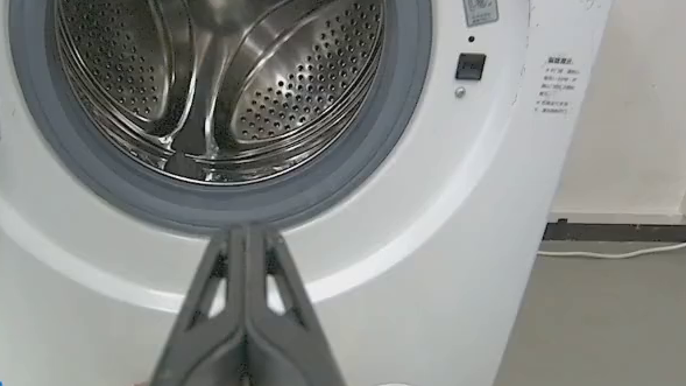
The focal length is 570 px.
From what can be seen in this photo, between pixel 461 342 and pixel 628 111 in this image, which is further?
pixel 628 111

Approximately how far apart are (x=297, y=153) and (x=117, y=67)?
0.390m

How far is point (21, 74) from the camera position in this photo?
16.89 inches

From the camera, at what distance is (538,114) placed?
0.499 meters

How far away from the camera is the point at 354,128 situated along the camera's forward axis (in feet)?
1.697

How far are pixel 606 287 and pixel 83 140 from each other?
980 mm

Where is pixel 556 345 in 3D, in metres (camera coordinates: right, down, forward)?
(0.330, 0.243, 0.941)

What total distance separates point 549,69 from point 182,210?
33.3 centimetres

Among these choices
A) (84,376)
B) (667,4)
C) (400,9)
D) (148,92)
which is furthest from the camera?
(667,4)

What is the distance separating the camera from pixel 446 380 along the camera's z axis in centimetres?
62.4

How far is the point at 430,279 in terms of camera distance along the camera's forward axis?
55.8cm

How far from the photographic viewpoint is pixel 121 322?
0.526 m

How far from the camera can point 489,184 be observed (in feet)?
1.712

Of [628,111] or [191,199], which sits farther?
[628,111]

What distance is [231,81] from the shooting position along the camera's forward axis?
0.811 meters

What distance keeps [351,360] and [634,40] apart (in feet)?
2.714

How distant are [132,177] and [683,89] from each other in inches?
41.37

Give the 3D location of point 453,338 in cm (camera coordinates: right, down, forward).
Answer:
(11.0, 15.0, 59.8)

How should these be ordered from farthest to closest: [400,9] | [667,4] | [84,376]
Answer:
[667,4], [84,376], [400,9]

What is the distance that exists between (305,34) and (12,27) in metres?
0.432

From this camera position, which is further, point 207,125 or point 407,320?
point 207,125

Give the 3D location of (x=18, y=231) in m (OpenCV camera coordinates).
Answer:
(-0.293, 0.035, 0.475)

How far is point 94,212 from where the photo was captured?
492 mm
